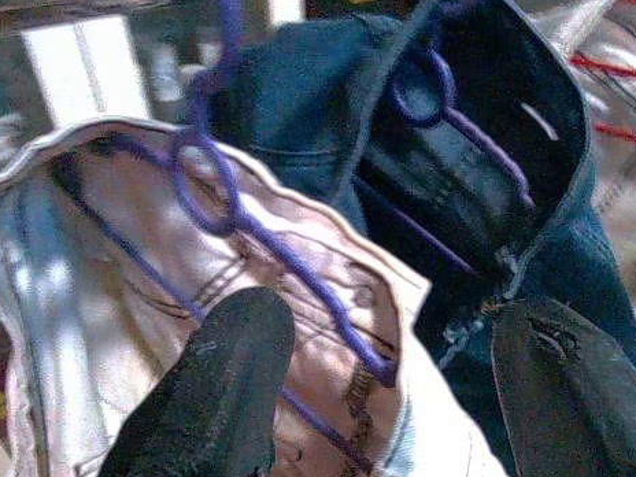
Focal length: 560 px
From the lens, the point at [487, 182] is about 271 millimeters away.
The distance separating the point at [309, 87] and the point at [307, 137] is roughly 23 millimeters.
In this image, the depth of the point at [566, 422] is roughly 70 millimeters.
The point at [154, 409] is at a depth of 70 millimeters.
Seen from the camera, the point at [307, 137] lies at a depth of 255 millimeters.
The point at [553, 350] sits 77 millimeters from the camera.
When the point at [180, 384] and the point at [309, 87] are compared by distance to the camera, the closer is the point at [180, 384].
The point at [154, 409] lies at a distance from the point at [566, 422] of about 53 millimeters.
